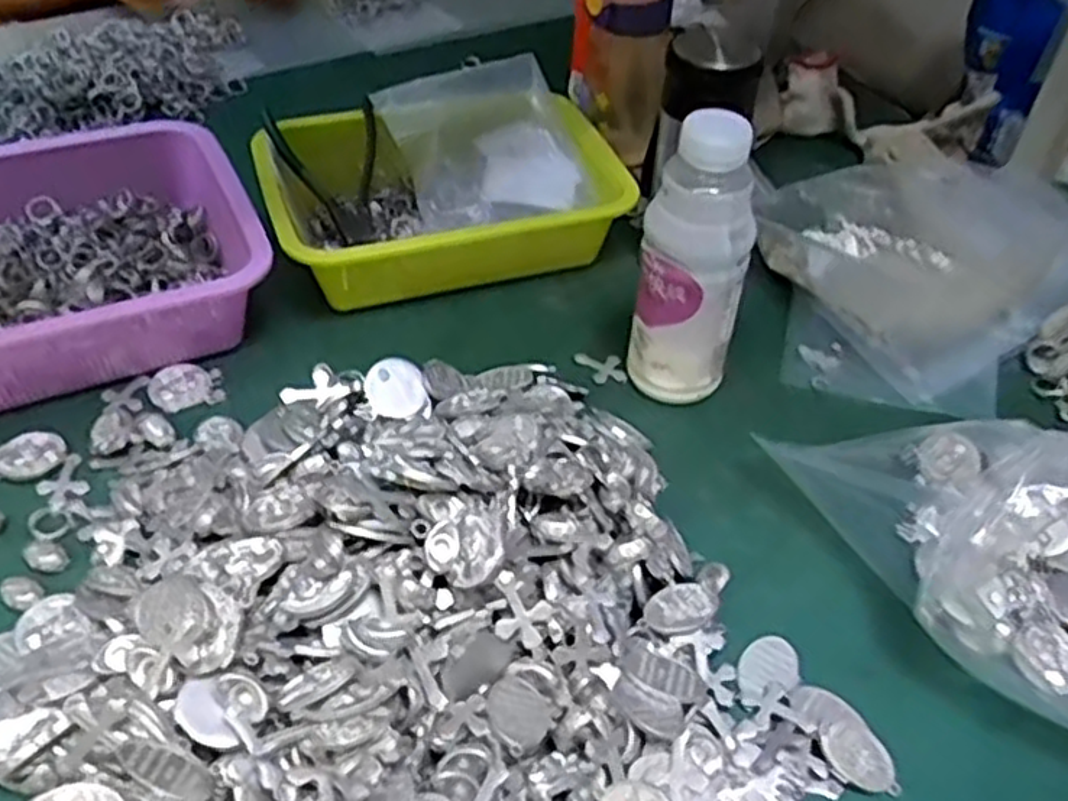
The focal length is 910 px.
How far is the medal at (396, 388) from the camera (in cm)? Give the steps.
Edges: (363, 391), (428, 391)
True size ≈ 4.0 cm
Apparent size = 428 − 363 = 65 px
Distance = focal length × true size ÷ apparent size = 910 × 4.0 ÷ 65 = 56.0 cm
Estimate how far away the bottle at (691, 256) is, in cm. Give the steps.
Edges: (713, 108), (678, 404)
True size ≈ 19.0 cm
Apparent size = √((713 − 678)² + (404 − 108)²) = 298 px
Distance = focal length × true size ÷ apparent size = 910 × 19.0 ÷ 298 = 58.0 cm
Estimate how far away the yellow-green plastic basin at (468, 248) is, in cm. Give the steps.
Edges: (275, 238), (629, 170)
True size ≈ 28.5 cm
Apparent size = √((629 − 275)² + (238 − 170)²) = 360 px
Distance = focal length × true size ÷ apparent size = 910 × 28.5 ÷ 360 = 72.0 cm
